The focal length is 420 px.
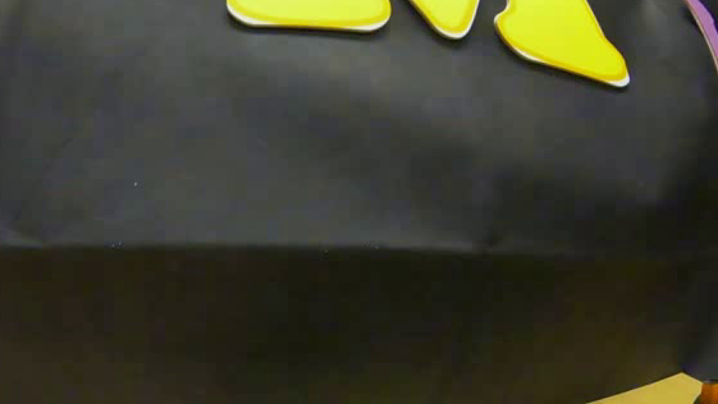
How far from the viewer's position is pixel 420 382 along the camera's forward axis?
290 mm

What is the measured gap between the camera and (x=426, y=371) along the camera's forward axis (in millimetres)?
291

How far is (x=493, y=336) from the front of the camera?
312mm

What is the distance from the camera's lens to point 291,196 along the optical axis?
249mm
